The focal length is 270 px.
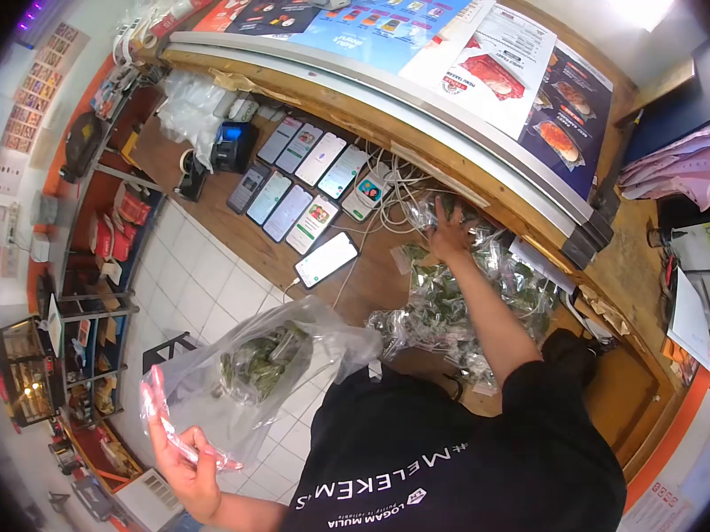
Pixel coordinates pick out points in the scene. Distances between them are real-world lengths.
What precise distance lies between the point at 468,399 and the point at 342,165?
737mm

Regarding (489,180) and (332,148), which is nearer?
(489,180)

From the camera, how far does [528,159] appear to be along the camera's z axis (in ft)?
0.818

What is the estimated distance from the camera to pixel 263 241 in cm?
74.4

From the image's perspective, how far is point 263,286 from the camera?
64.74 inches

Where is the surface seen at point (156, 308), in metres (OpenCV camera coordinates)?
(-1.712, 0.358, 1.861)

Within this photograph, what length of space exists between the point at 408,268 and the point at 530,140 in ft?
1.490

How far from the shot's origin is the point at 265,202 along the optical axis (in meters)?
0.744

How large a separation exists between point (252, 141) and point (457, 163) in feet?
2.292

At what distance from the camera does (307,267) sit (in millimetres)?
2616

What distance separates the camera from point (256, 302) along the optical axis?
165.5 cm

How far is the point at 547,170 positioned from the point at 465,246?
30.5 cm

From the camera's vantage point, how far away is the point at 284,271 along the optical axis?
2.408ft

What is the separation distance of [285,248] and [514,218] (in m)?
0.594

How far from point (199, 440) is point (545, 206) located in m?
0.477

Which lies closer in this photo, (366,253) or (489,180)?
(489,180)

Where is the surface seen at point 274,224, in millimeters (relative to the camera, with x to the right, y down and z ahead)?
(-228, -118, 737)

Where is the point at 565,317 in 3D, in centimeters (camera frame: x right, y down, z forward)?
(60.9, 15.0, 60.5)

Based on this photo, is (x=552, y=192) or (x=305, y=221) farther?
(x=305, y=221)

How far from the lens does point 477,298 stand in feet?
1.428

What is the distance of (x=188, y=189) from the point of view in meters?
0.762
